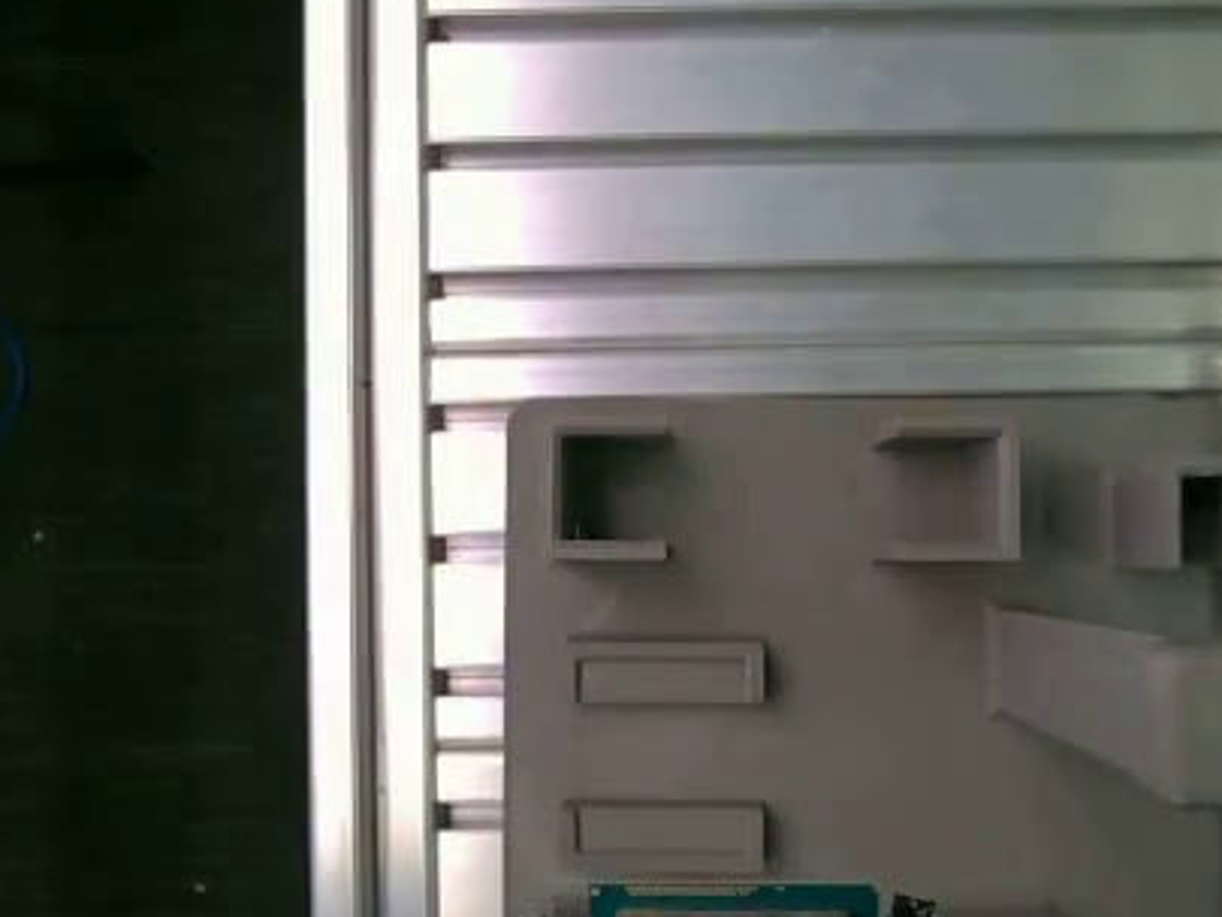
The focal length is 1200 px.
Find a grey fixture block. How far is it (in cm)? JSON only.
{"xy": [1202, 725], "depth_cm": 21.3}
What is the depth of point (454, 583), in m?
0.362
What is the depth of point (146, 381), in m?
1.229
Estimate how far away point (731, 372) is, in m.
0.363
